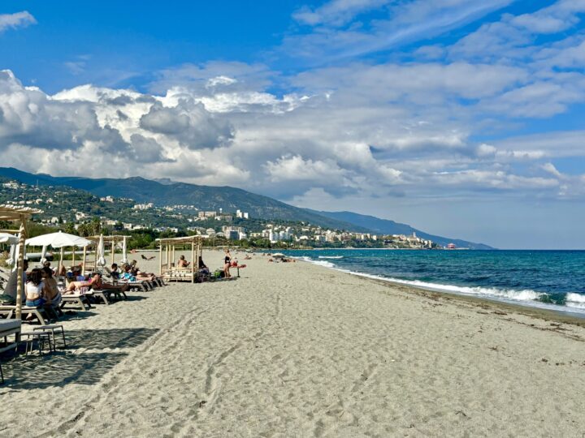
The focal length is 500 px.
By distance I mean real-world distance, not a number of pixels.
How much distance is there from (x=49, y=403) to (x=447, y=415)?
433 centimetres

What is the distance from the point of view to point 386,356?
8219 millimetres

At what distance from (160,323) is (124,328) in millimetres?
948

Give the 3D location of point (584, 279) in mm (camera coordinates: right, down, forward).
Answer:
(22075, 4575, 37906)

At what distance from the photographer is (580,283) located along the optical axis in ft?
111

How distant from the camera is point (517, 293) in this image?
84.9 ft

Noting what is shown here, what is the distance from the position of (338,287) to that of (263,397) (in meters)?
16.3

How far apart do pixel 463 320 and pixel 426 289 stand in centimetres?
1297

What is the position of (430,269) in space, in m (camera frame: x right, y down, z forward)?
(13.25, 4.89, 48.25)

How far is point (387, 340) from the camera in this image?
31.6 feet

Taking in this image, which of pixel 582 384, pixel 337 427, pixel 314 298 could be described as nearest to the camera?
pixel 337 427

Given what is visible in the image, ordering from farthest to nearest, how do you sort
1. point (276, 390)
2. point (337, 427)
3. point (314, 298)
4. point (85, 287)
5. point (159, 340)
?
point (314, 298)
point (85, 287)
point (159, 340)
point (276, 390)
point (337, 427)

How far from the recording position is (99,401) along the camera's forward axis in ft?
18.2

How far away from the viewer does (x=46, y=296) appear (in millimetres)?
10352

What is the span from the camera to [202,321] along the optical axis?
11.0 metres

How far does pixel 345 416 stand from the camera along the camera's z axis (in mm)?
5371

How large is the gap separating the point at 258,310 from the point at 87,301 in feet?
14.5

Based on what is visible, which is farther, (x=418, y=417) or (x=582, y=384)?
(x=582, y=384)

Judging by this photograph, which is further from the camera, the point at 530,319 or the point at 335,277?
the point at 335,277

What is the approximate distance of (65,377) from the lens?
6.41 metres

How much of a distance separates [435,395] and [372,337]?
3660 millimetres

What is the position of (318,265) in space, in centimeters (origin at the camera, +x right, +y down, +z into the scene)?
(268, 489, 5247)

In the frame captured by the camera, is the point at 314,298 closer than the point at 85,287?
No
